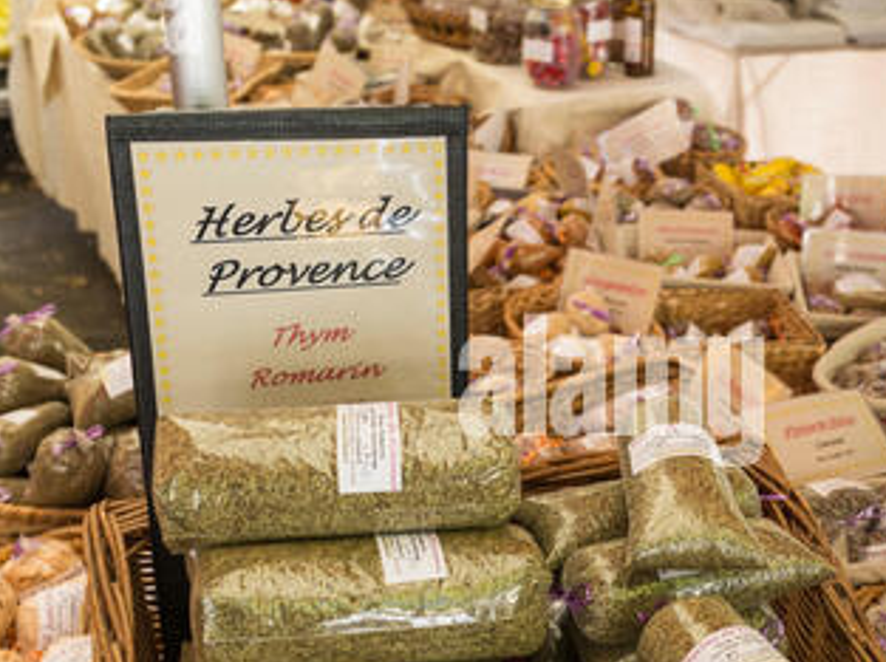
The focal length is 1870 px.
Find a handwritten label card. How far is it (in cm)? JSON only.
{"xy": [830, 439], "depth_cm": 191.0}
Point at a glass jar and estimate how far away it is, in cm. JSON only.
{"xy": [553, 41], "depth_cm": 287.1}
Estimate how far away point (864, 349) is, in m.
2.191
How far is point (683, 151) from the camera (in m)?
2.814
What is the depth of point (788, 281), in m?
2.300
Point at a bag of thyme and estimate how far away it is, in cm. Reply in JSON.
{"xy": [329, 473], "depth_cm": 133.9}
